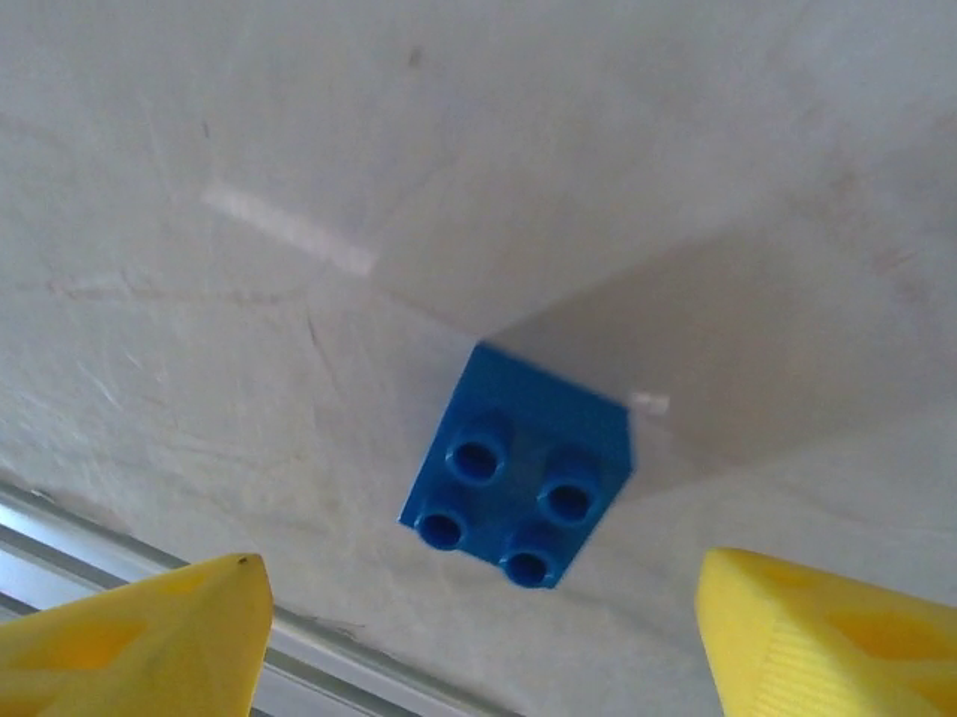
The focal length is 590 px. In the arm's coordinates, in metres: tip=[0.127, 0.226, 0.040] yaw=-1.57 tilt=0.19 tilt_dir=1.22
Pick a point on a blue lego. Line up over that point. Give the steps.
Blue lego: at (527, 463)
Spot straight below the gripper: (491, 538)
Gap right in the image ≈ 0.006 m
Gap up in the image ≈ 0.015 m
Image right, in the arm's axes = (cos(yaw), sin(yaw)) = (cos(-1.57), sin(-1.57)) = (0.001, -1.000)
Image up, in the arm's axes = (-sin(yaw), cos(yaw)) = (1.000, 0.001)
Move = gap right * image right + gap up * image up = 0.006 * (0.001, -1.000) + 0.015 * (1.000, 0.001) = (0.015, -0.006) m
New position = tip + move = (0.127, 0.226) + (0.015, -0.006) = (0.142, 0.220) m
Distance to move = sqrt(0.015^2 + (-0.006)^2) = 0.016 m
Lined up already (within 0.02 m)? 0.016 < 0.02, so yes
